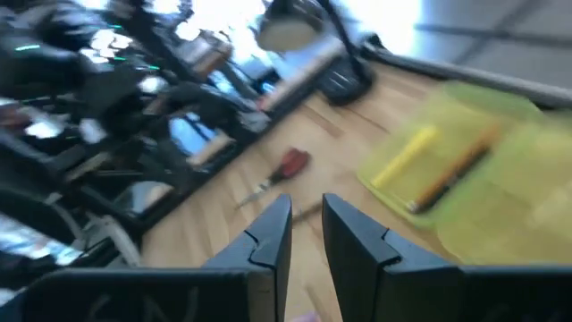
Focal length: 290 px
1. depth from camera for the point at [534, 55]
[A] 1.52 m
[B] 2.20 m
A
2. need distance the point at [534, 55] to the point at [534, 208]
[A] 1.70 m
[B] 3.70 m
A
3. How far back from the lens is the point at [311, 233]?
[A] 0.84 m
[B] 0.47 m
B
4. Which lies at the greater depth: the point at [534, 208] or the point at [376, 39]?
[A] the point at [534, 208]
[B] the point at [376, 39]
B
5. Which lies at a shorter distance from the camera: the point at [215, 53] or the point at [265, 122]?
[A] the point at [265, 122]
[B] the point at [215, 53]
A
